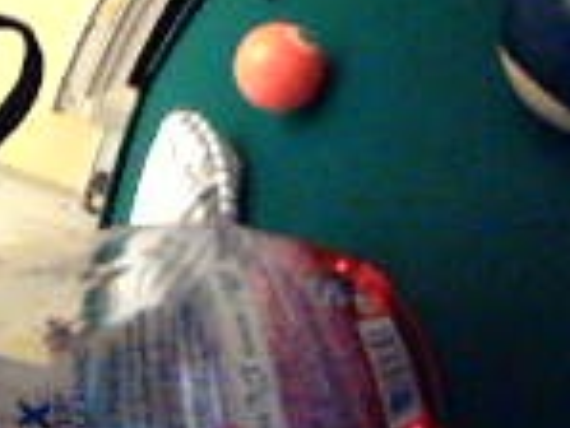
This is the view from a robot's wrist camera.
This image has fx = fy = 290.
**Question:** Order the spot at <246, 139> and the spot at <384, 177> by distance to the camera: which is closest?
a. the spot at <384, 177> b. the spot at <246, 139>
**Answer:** a

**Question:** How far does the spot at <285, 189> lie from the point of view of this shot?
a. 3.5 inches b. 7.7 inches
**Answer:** b

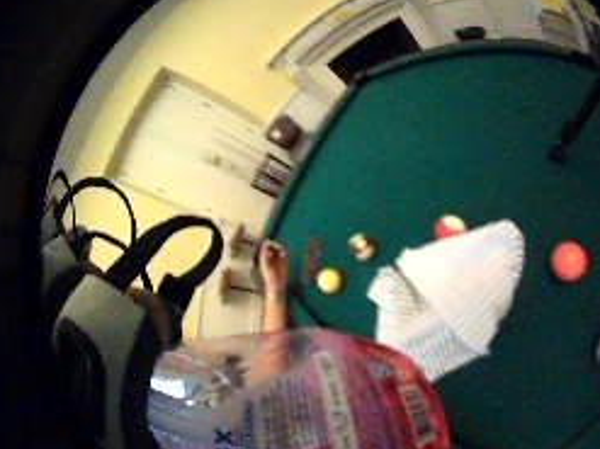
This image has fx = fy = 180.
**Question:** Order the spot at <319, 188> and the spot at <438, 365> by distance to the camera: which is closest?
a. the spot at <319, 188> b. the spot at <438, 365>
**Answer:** b

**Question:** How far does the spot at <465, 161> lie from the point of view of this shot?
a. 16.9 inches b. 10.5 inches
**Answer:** b

